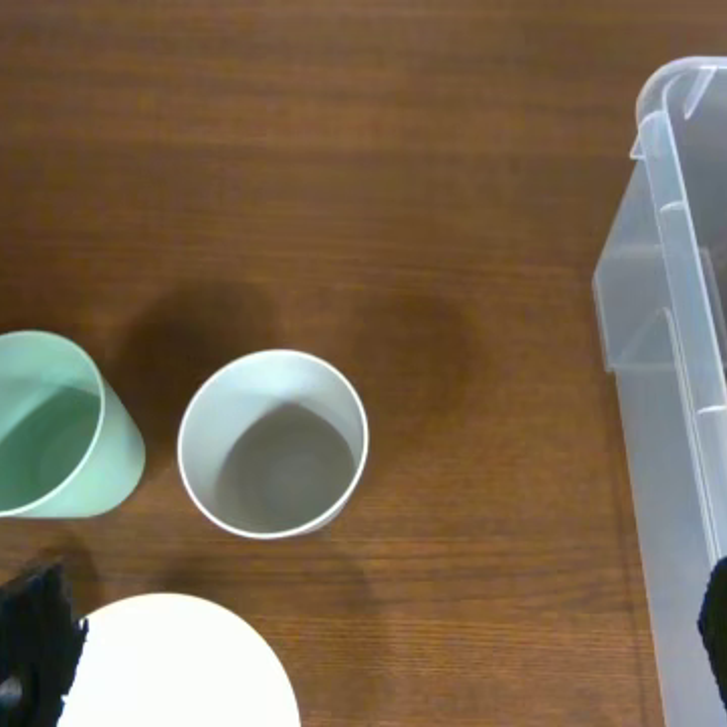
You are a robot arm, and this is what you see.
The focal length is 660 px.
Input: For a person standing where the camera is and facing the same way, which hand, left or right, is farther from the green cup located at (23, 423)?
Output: right
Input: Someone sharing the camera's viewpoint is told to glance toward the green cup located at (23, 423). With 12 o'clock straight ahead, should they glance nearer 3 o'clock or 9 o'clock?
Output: 9 o'clock
